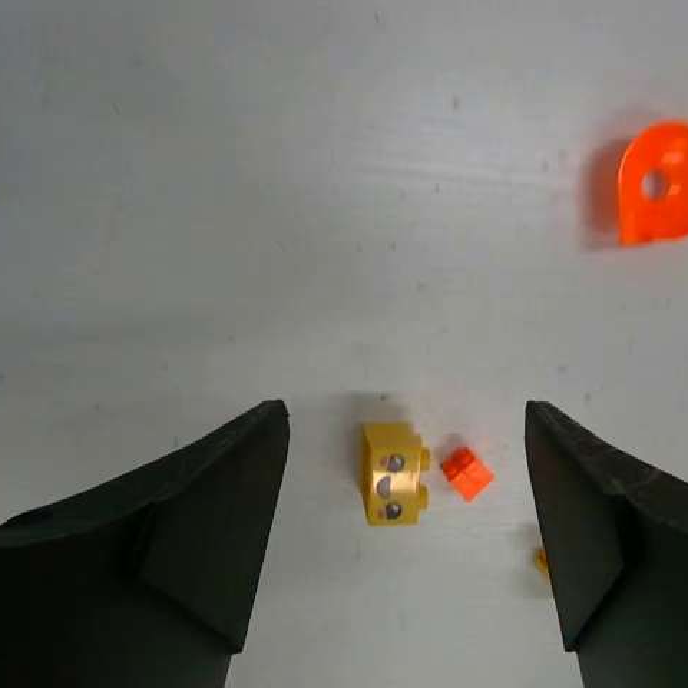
Edge to edge, the tiny orange block spans 2 cm.
The tiny orange block appears at a camera distance of 23 cm.
